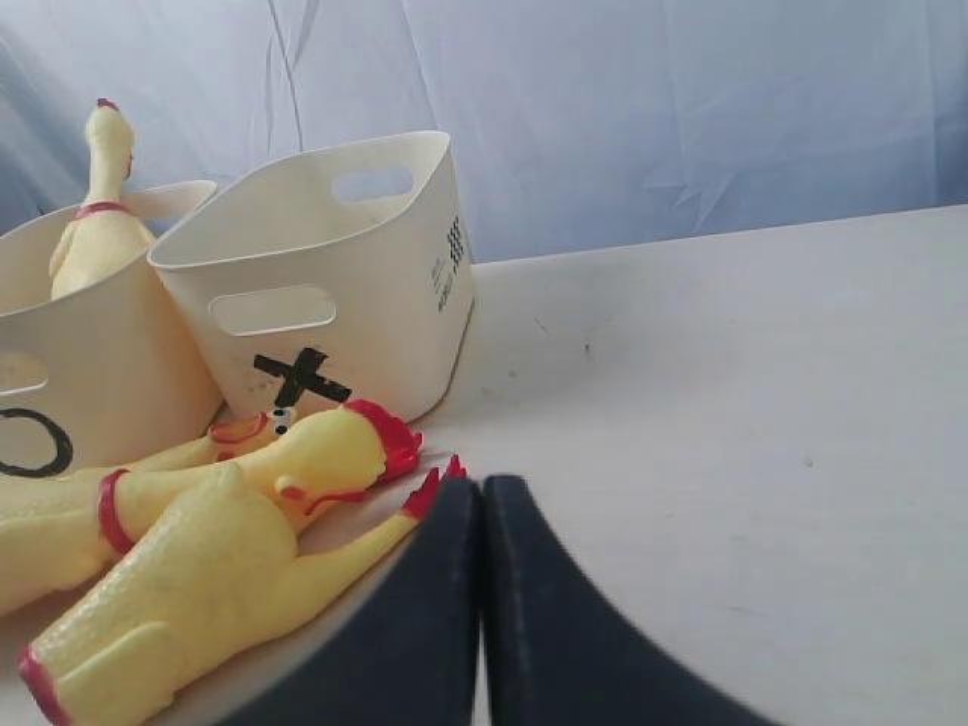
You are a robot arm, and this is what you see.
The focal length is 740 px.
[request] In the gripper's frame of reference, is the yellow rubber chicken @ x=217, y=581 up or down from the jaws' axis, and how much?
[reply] Down 6.1 in
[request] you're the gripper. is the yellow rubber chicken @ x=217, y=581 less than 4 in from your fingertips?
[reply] No
